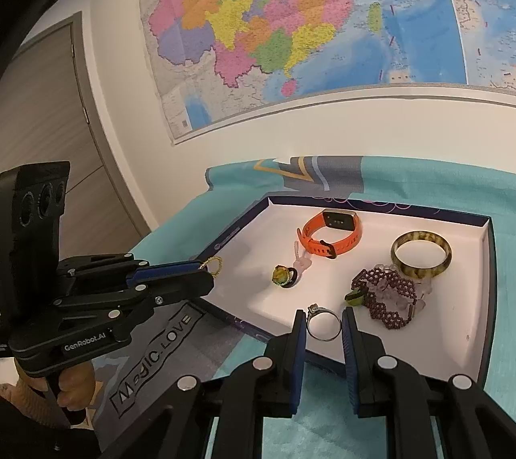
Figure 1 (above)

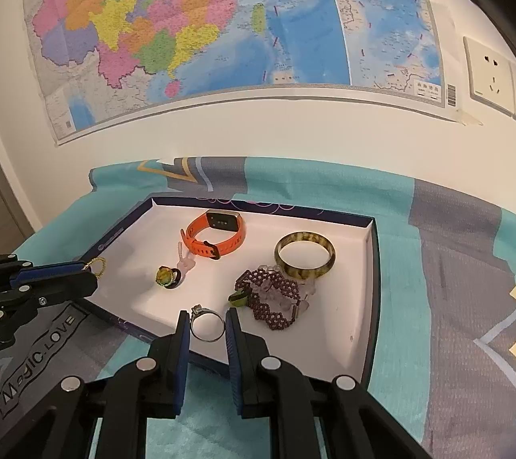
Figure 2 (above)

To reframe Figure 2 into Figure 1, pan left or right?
left
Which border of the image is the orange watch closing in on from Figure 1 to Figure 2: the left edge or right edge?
left edge
